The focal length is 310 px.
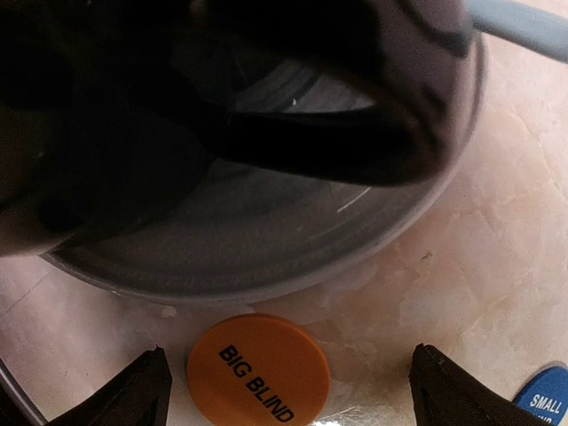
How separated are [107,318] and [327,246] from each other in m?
0.082

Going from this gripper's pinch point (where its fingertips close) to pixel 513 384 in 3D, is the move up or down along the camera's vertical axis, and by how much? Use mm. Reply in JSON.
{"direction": "down", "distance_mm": 23}

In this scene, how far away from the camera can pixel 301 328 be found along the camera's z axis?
9.6 centimetres

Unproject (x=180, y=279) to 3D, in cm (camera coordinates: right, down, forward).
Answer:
(-2.9, 1.8, 8.3)

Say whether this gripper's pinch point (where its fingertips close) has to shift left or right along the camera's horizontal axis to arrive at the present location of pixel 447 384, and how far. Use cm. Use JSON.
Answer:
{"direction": "right", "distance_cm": 4.3}

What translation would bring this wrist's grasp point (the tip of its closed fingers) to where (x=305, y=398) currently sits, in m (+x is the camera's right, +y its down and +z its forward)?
(0.006, 0.012, -0.001)

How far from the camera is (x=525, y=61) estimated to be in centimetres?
10.0

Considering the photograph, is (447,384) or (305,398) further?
(305,398)

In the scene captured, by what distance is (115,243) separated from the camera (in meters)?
0.085

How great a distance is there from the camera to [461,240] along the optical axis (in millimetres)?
98

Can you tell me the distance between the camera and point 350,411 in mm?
96

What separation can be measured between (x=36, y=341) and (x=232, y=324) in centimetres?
9.2

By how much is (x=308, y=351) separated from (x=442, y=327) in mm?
48

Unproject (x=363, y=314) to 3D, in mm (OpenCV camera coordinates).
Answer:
(26, 33, 97)

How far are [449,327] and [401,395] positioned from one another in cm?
3.0

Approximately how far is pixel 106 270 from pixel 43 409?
0.101m

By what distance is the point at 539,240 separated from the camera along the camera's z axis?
0.098 m

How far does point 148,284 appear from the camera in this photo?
0.255 ft

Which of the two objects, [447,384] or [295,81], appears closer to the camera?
[447,384]

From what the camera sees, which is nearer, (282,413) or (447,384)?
(447,384)

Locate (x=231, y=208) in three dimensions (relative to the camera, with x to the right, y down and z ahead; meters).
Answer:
(-0.015, -0.002, 0.089)

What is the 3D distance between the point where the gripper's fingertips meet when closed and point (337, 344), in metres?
0.018

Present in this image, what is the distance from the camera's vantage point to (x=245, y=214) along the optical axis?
0.089 m

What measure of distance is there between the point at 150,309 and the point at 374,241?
0.077 meters

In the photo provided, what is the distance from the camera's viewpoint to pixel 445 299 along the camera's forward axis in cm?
9.7
